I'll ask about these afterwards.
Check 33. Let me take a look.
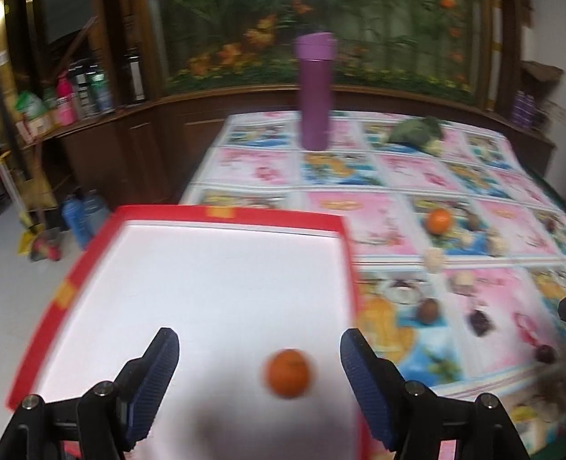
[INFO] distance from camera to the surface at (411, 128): 53 cm
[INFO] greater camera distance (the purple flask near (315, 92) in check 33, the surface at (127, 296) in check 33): The purple flask near (315, 92) in check 33
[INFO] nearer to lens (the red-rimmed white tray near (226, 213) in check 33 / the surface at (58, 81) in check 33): The red-rimmed white tray near (226, 213) in check 33
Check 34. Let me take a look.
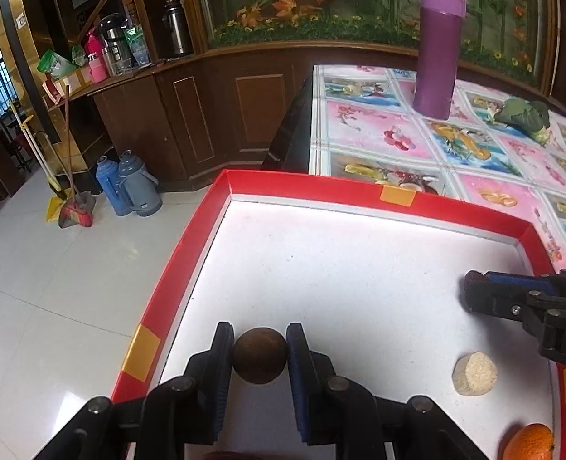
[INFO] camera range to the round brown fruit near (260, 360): 10 cm
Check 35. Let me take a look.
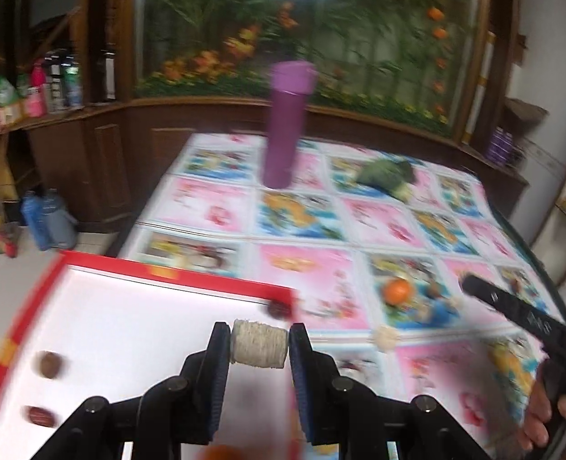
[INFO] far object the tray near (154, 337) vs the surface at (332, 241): The surface at (332, 241)
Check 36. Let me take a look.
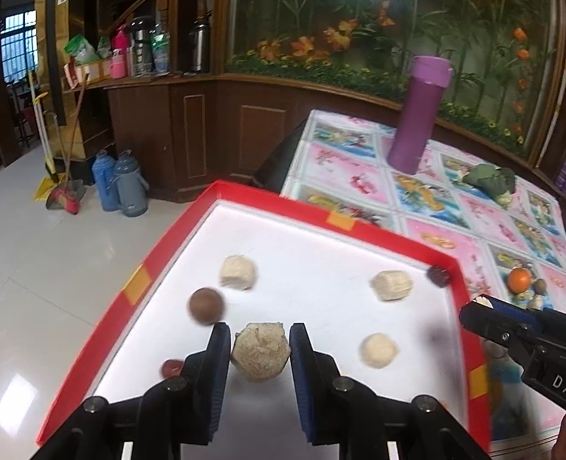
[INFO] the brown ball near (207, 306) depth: 17 cm
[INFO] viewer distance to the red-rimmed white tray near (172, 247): 21 cm
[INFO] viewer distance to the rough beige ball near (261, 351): 11 cm
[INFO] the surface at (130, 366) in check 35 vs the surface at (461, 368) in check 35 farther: The surface at (461, 368) in check 35
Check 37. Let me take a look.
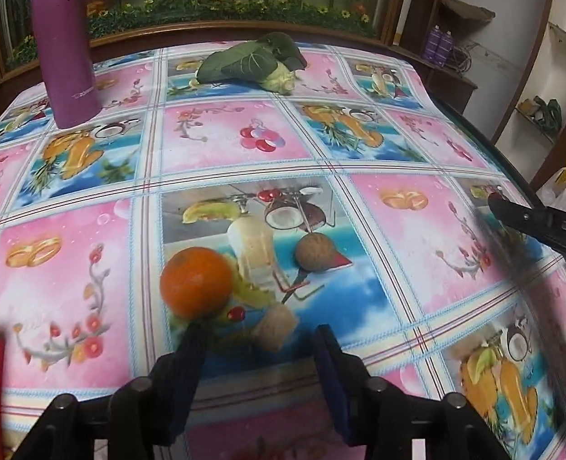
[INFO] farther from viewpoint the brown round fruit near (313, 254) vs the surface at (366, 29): The surface at (366, 29)
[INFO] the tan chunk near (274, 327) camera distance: 12 cm
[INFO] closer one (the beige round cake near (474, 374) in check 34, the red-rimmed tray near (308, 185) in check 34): The beige round cake
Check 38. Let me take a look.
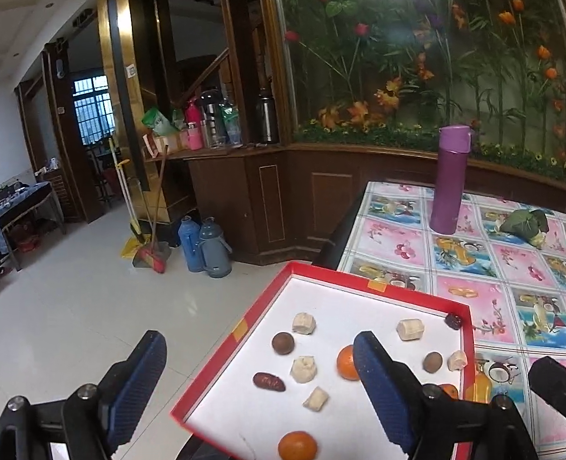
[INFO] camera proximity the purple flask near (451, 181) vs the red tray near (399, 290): The red tray
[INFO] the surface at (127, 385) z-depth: 7 cm
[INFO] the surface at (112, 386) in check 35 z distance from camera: 17 cm
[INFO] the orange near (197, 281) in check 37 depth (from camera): 11 cm
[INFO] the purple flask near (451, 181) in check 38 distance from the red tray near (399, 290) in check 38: 28 cm
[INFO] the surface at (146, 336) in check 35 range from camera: 22 cm
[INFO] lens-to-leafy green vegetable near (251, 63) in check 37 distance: 31 cm
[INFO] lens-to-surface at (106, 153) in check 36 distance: 138 cm
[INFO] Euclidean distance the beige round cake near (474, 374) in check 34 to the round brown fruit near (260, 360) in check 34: 11 cm
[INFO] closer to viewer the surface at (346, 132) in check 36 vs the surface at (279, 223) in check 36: The surface at (279, 223) in check 36
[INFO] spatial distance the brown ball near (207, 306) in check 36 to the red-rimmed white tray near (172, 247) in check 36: 7 cm
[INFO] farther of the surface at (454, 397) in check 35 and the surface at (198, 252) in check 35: The surface at (198, 252) in check 35
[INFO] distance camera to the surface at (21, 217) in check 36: 134 cm
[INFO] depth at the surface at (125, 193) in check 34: 137 cm
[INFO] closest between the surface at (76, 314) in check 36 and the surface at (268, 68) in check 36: The surface at (76, 314) in check 36
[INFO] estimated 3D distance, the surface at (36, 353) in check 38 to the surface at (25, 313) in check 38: 61 cm
